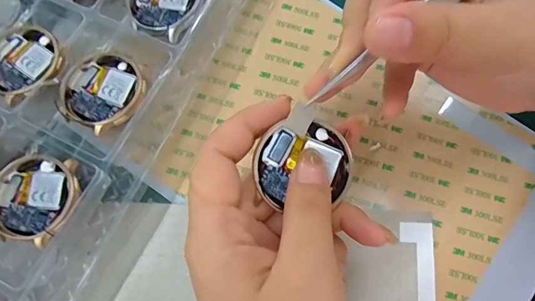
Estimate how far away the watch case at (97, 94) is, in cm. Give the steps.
Edges: (124, 56), (83, 125)
True size ≈ 4.5 cm
Apparent size = √((124 − 83)² + (125 − 56)²) = 80 px
Focal length ≈ 380 px
Depth = focal length × true size ÷ apparent size = 380 × 4.5 ÷ 80 = 21.4 cm
